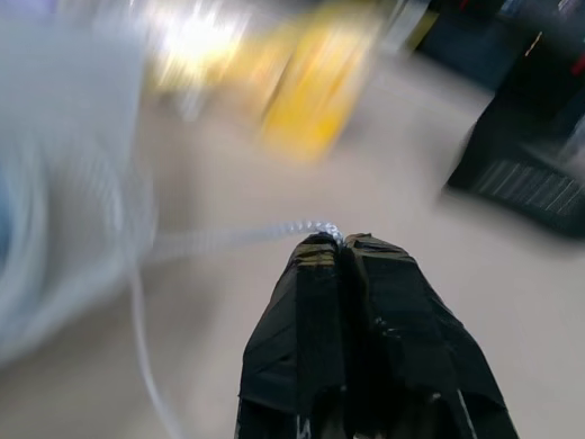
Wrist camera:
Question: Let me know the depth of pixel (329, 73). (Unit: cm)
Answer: Looks like 27.5 centimeters.

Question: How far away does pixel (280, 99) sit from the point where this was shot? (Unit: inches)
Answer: Depth: 11.4 inches.

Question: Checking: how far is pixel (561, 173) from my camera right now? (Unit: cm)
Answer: I'd say 31.4 centimeters.

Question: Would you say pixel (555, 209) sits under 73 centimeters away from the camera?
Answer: Yes.

